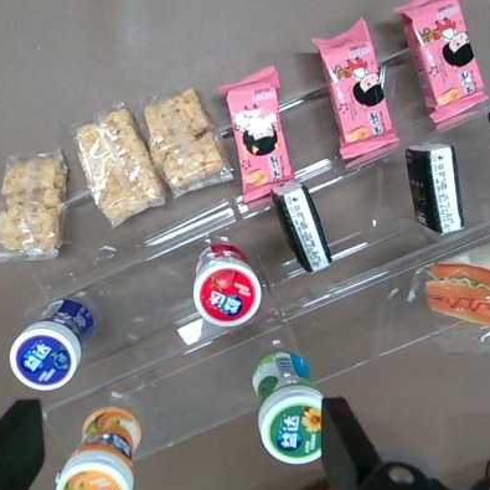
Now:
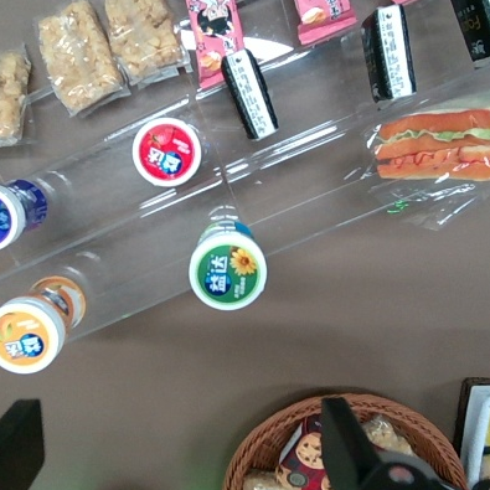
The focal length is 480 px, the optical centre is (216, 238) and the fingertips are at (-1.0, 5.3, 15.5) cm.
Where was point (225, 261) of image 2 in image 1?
[297, 420]
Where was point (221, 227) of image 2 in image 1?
[287, 378]
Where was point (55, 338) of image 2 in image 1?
out of view
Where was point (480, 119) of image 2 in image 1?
out of view
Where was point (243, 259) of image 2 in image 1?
[315, 417]
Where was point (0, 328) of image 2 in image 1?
[72, 486]
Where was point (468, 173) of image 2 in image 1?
out of view
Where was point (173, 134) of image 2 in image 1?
[234, 278]
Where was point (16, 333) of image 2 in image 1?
out of view
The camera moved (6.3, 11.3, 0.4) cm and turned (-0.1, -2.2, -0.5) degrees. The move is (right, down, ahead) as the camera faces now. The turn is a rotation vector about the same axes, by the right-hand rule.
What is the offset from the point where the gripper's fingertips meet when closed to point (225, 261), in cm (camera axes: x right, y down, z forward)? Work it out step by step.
In image 1: (297, 420)
Lens distortion: small
Without the rotation = (297, 420) rotated by (0.1, 2.2, 0.5) degrees = (314, 421)
Disparity in y = 421 - 261 = 160 px
Pixels from centre = 421 - 238 = 183 px
Depth = (focal length × move down - pixels from centre × move ahead) / disparity = (480 × 11.3 - 183 × 0.4) / 160 = (5424 - 73.2) / 160 = 5350.8 / 160 = 33.4 cm
Right of the camera = (x - centre x) × depth / focal length = (225 - 216) × 33.4 / 480 = 0.6 cm
Down from the camera = (y - centre y) × depth / focal length = (261 - 238) × 33.4 / 480 = 1.6 cm
From the fingertips = (right, down, depth) - fingertips = (0.6, 1.6, 33.4) - (-1.0, 5.3, 15.5) = (1.6, -3.7, 17.9) cm
Would the fingertips close on that exact spot? no
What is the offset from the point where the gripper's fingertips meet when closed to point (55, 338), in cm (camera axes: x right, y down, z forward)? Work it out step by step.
In image 1: out of view, so can't triangulate
Depth ≈ 34.6 cm
Right of the camera = (x - centre x) × depth / focal length = (55 - 216) × 34.6 / 480 = -11.6 cm
Down from the camera = (y - centre y) × depth / focal length = (338 - 238) × 34.6 / 480 = 7.2 cm
From the fingertips = (right, down, depth) - fingertips = (-11.6, 7.2, 34.6) - (-1.0, 5.3, 15.5) = (-10.6, 1.9, 19.1) cm
Would the fingertips close on that exact spot? no
